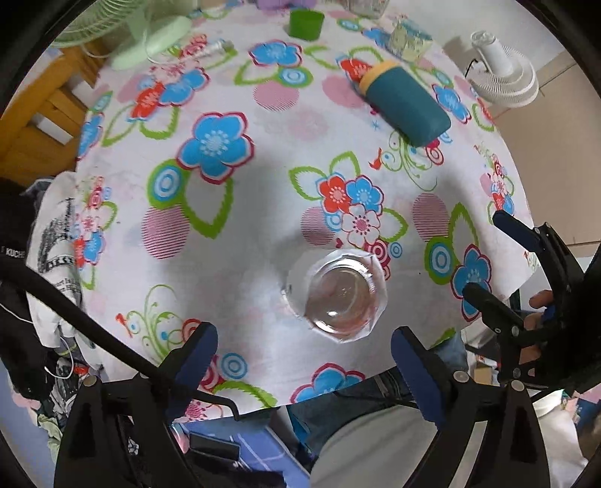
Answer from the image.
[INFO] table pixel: (263, 262)
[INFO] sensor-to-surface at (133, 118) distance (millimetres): 201
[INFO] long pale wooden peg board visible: False.
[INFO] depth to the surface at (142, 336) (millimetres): 195
